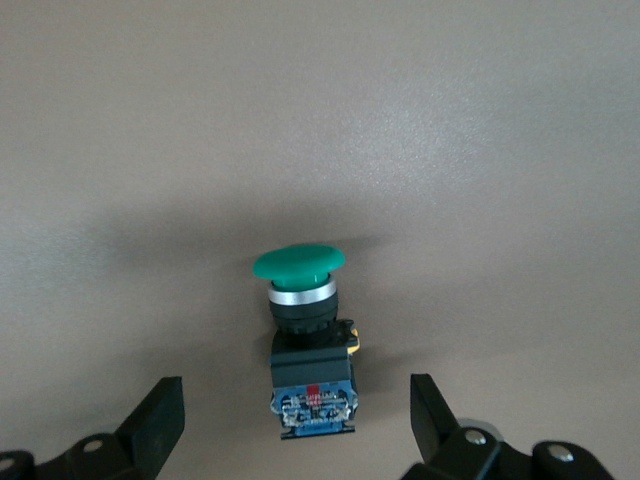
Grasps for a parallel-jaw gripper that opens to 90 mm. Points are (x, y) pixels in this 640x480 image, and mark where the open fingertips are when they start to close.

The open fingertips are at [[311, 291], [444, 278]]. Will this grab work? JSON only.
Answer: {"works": false, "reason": "finger_hits_object"}

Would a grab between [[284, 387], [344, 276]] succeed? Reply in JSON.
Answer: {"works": false, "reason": "too_narrow"}

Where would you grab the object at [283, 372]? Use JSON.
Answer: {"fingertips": [[249, 340], [379, 325]]}

